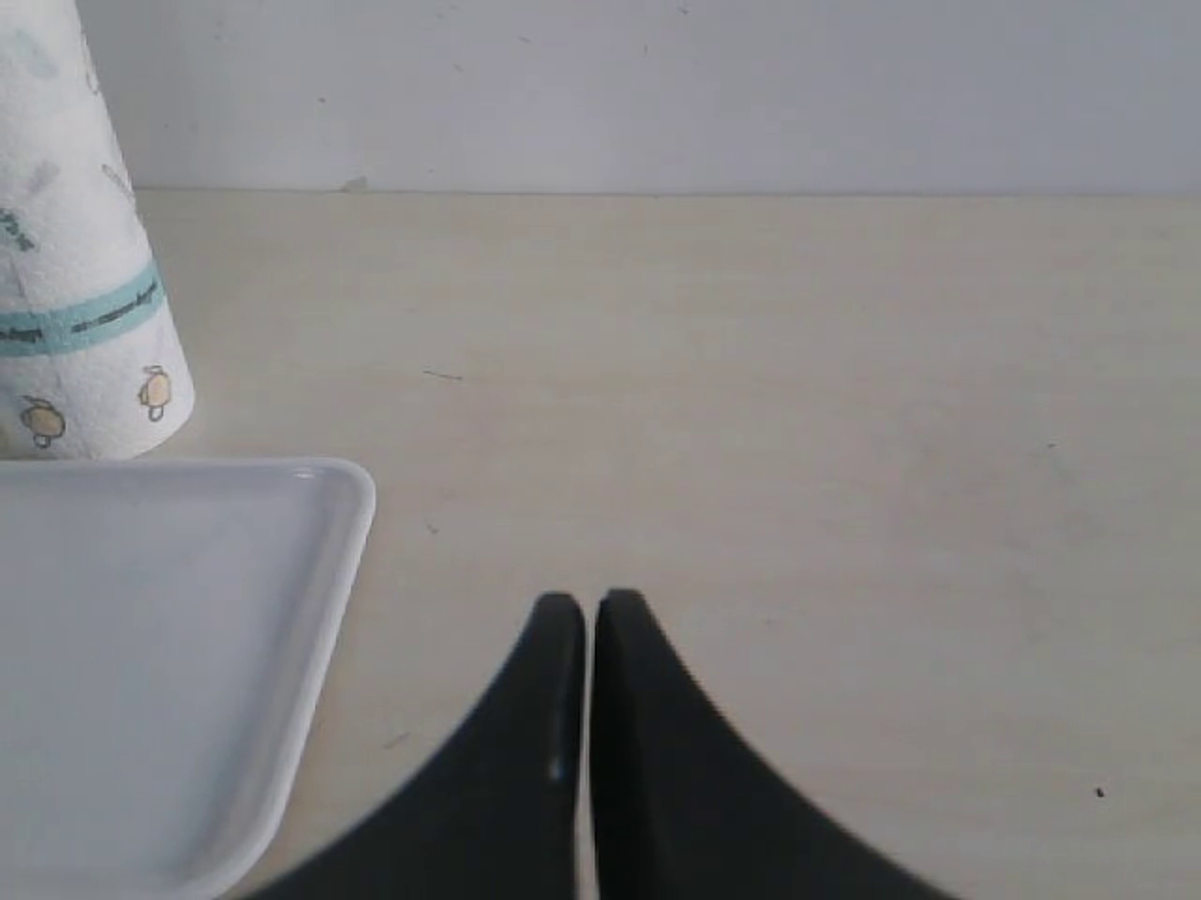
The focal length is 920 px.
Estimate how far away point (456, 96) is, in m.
0.62
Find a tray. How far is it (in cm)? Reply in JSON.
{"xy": [173, 591], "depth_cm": 35.7}
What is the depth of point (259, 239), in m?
0.61
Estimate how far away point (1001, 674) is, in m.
0.32
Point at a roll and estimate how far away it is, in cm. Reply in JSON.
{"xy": [94, 370], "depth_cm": 39.7}
